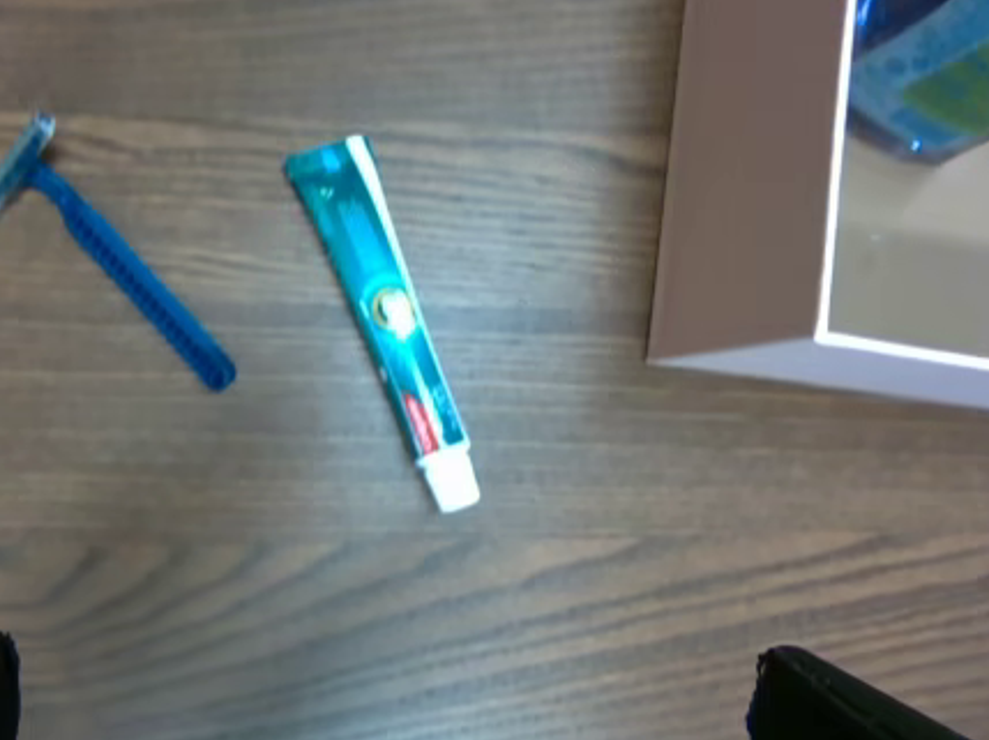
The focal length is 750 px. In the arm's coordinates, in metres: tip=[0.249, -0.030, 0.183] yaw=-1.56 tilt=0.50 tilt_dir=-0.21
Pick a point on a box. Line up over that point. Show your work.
Box: at (881, 275)
Spot straight below the gripper: (327, 509)
Gap right in the picture ≈ 0.230 m
Gap up in the picture ≈ 0.099 m
Picture right, in the arm's axes = (cos(yaw), sin(yaw)) = (cos(-1.56), sin(-1.56)) = (0.011, -1.000)
Picture up, in the arm's axes = (-sin(yaw), cos(yaw)) = (1.000, 0.011)
Move = gap right × picture right + gap up × picture up = 0.230 × (0.011, -1.000) + 0.099 × (1.000, 0.011) = (0.102, -0.229) m
New position = tip + move = (0.249, -0.030) + (0.102, -0.229) = (0.351, -0.259) m
Distance to move = √(0.102² + (-0.229)²) = 0.251 m
Already lined up (within 0.02 m)? 0.251 ≥ 0.02, so no
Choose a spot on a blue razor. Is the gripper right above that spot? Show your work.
Blue razor: at (21, 174)
Spot straight below the gripper: (327, 509)
Gap right in the picture ≈ -0.112 m
Gap up in the picture ≈ 0.121 m
Picture right, in the arm's axes = (cos(yaw), sin(yaw)) = (cos(-1.56), sin(-1.56)) = (0.011, -1.000)
Picture up, in the arm's axes = (-sin(yaw), cos(yaw)) = (1.000, 0.011)
Move = gap right × picture right + gap up × picture up = -0.112 × (0.011, -1.000) + 0.121 × (1.000, 0.011) = (0.120, 0.113) m
New position = tip + move = (0.249, -0.030) + (0.120, 0.113) = (0.369, 0.083) m
Distance to move = √(0.120² + 0.113²) = 0.165 m
Lined up (within 0.02 m)? 0.165 ≥ 0.02, so no
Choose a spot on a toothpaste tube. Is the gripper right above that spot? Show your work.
Toothpaste tube: at (333, 171)
Spot straight below the gripper: (327, 509)
Gap right in the picture ≈ -0.001 m
Gap up in the picture ≈ 0.127 m
Picture right, in the arm's axes = (cos(yaw), sin(yaw)) = (cos(-1.56), sin(-1.56)) = (0.011, -1.000)
Picture up, in the arm's axes = (-sin(yaw), cos(yaw)) = (1.000, 0.011)
Move = gap right × picture right + gap up × picture up = -0.001 × (0.011, -1.000) + 0.127 × (1.000, 0.011) = (0.127, 0.002) m
New position = tip + move = (0.249, -0.030) + (0.127, 0.002) = (0.376, -0.028) m
Distance to move = √(0.127² + 0.002²) = 0.127 m
Lined up (within 0.02 m)? 0.127 ≥ 0.02, so no
